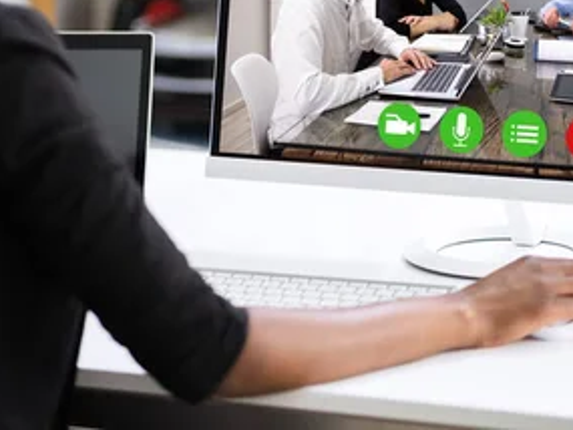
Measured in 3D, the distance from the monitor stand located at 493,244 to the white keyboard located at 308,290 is 24 cm.
